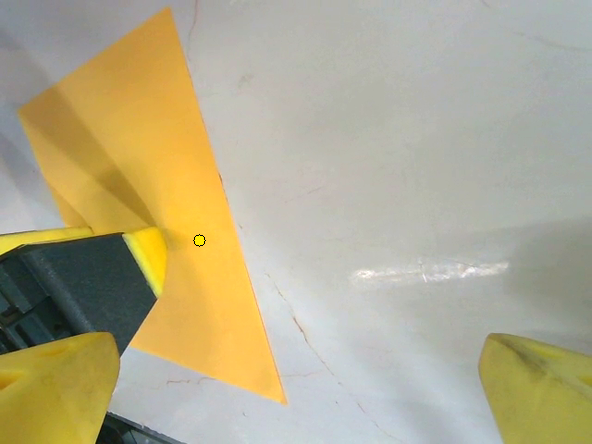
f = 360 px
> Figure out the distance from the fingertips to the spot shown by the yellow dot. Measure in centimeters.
10.7
